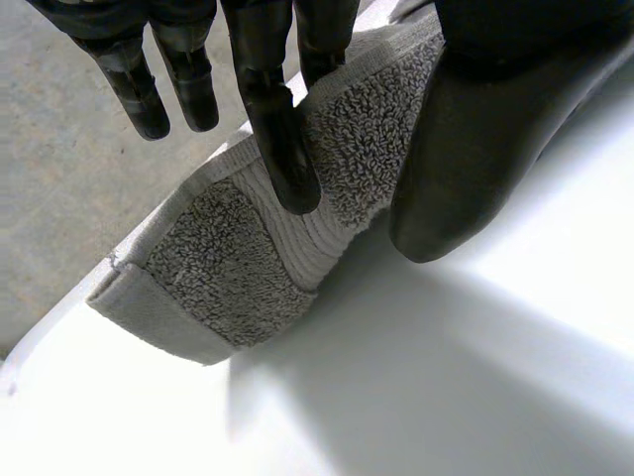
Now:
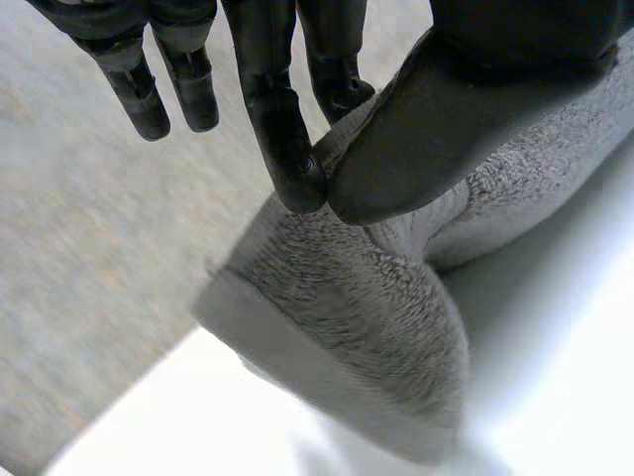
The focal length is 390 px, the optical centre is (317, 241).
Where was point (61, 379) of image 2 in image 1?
[13, 270]
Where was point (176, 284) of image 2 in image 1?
[117, 180]
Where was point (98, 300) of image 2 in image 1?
[38, 196]
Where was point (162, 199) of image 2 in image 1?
[91, 93]
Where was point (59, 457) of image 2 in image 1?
[24, 336]
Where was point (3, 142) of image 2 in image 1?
out of view
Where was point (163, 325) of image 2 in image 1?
[108, 220]
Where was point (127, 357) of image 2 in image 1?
[75, 250]
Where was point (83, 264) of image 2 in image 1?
[16, 160]
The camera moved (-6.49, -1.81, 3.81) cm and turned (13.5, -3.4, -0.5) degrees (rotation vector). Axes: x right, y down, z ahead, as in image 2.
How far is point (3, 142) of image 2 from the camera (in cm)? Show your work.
Match in image 1: out of view, so can't triangulate
Depth ≈ 51.0 cm
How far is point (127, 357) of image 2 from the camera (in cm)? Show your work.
Match in image 1: (75, 250)
Lens distortion: small
Without the rotation = (75, 250) rotated by (-13.5, 3.4, 0.5) degrees = (98, 340)
Parallax in x = 98 − 127 = -29 px
Pixels from centre = 98 − 317 = -219 px
Depth = (focal length × move right − pixels from centre × move ahead) ÷ parallax = (390 × (-6.49) − (-219) × 3.81) ÷ (-29) = (-2531.1 − (-834.39)) ÷ (-29) = -1696.71 ÷ (-29) = 58.5 cm
